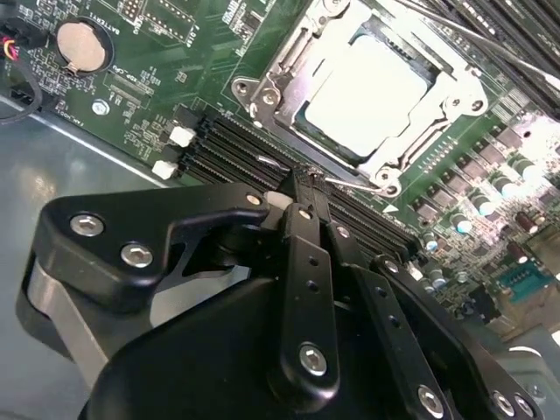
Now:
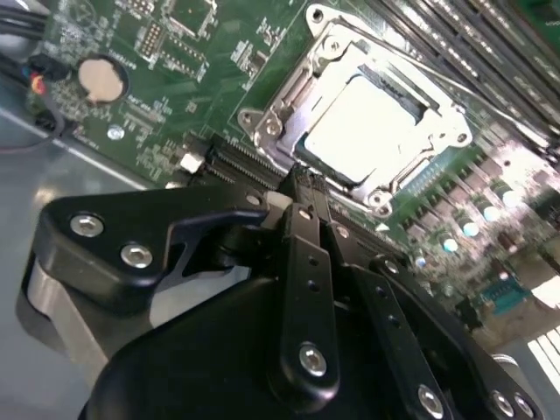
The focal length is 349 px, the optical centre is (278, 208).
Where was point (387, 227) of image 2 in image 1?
[395, 208]
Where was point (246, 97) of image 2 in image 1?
[240, 64]
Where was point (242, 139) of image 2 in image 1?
[237, 112]
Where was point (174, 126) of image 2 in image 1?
[164, 99]
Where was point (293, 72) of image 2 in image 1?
[291, 32]
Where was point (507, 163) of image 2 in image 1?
[527, 133]
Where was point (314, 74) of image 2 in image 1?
[314, 35]
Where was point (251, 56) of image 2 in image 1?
[245, 17]
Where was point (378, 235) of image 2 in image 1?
[386, 217]
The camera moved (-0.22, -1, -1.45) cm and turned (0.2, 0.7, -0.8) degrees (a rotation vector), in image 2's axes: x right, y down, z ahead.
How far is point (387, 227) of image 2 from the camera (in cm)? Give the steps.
In image 1: (395, 208)
Lens distortion: small
With the camera's turn undone = (395, 208) rotated by (-0.2, -0.7, 0.8) degrees = (390, 211)
Disparity in y = 211 - 227 = -16 px
Pixels from centre = 211 - 208 = 3 px
Depth = (focal length · move down - pixels from centre · move ahead) / disparity = (349 · (-1) - 3 · (-1.45)) / (-16) = (-349 - (-4.35)) / (-16) = -344.65 / (-16) = 21.5 cm
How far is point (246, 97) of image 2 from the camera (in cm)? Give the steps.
In image 1: (240, 64)
Lens distortion: small
With the camera's turn undone = (240, 64) rotated by (-0.2, -0.7, 0.8) degrees = (238, 65)
Disparity in y = 65 - 97 = -32 px
Pixels from centre = 65 - 208 = -143 px
Depth = (focal length · move down - pixels from centre · move ahead) / disparity = (349 · (-1) - (-143) · (-1.45)) / (-32) = (-349 - 207.35) / (-32) = -556.35 / (-32) = 17.4 cm
